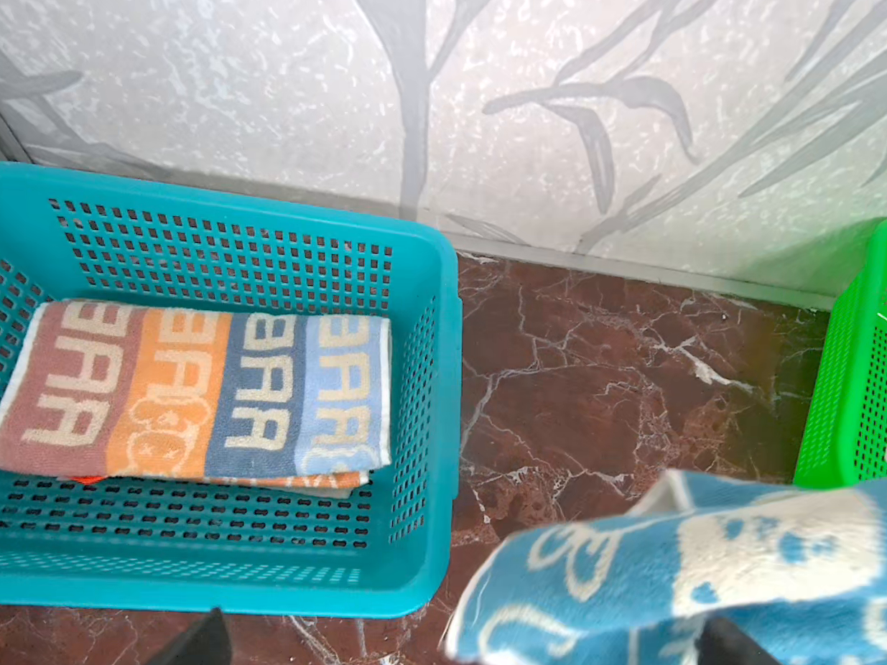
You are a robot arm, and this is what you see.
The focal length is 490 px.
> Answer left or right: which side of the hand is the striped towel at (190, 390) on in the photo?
left
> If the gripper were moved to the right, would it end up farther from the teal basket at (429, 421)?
yes
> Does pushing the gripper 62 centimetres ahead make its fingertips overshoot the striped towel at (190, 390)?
yes
